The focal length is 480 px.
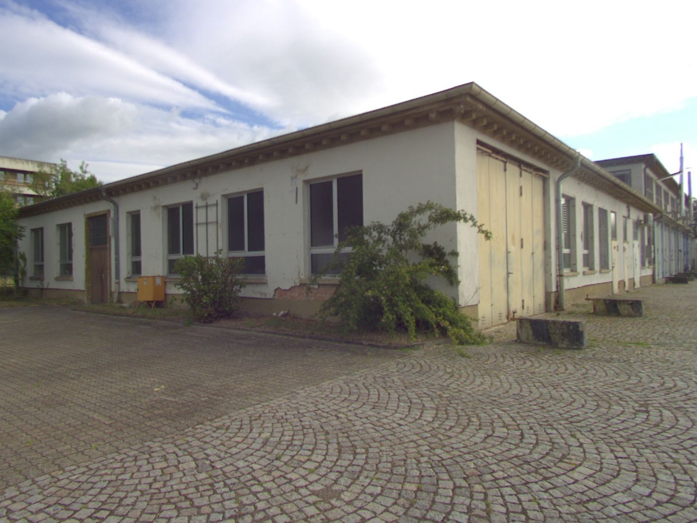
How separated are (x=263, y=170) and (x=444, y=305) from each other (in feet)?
18.5

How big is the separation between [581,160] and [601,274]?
608cm

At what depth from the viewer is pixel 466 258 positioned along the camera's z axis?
8.99m

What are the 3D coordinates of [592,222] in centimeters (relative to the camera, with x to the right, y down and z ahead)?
(834, -132, 1762)

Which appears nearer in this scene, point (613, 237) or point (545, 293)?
point (545, 293)

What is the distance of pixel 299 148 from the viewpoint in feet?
35.8

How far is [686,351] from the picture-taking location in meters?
7.89

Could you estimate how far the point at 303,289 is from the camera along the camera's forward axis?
11004mm

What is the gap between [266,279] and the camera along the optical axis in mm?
11585

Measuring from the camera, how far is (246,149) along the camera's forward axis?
443 inches

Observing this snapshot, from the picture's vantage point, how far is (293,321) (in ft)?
34.8

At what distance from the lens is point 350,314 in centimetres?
832

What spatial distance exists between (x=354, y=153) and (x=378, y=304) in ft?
11.0

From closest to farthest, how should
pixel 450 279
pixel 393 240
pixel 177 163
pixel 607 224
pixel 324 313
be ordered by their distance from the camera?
pixel 450 279 → pixel 393 240 → pixel 324 313 → pixel 177 163 → pixel 607 224

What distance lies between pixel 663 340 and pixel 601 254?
33.7 ft

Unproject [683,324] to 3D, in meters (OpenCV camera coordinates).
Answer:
(6.99, 1.28, 10.99)

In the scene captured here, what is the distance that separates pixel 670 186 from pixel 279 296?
40.3 metres

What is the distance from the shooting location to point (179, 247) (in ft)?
51.0

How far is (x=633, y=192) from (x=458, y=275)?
16171mm

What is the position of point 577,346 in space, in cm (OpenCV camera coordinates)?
(355, 128, 801)

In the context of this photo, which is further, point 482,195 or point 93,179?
point 93,179

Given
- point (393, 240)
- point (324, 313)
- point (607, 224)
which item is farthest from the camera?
point (607, 224)

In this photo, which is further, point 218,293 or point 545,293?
point 545,293
